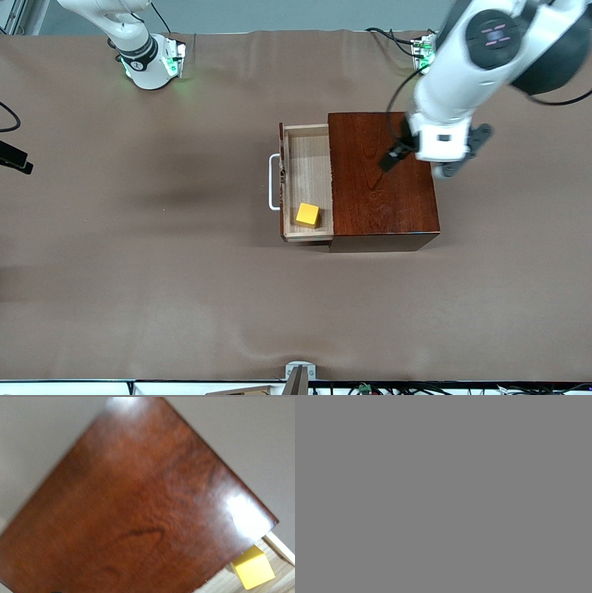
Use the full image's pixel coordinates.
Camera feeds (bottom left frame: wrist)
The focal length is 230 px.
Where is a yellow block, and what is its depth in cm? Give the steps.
Position in the image: (253, 567)
Edge pixels: (240, 580), (268, 558)
Apparent size = √((268 - 240)² + (580 - 558)²) = 36 px
Physical size ≈ 5.4 cm
Distance from the camera = focal length · physical size / apparent size = 230 · 5.4 / 36 = 34.5 cm
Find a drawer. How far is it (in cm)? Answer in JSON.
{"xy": [287, 582], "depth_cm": 36.7}
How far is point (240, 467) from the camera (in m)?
0.48
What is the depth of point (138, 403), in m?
0.27
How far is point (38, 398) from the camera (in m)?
0.47
